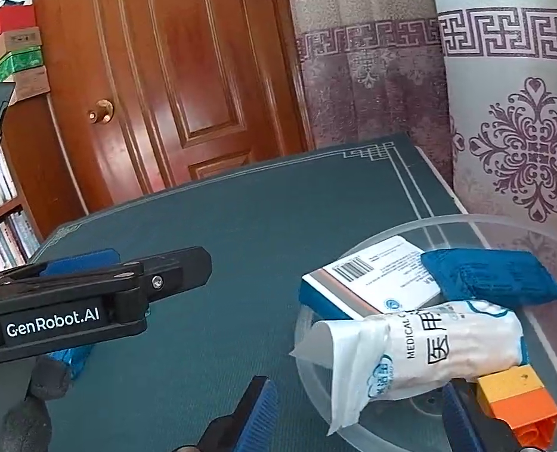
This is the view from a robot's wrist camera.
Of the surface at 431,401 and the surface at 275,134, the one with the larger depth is the surface at 275,134.
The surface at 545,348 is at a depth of 0.184 metres.
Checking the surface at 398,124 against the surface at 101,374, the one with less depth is the surface at 101,374.
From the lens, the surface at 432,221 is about 0.291 metres away.
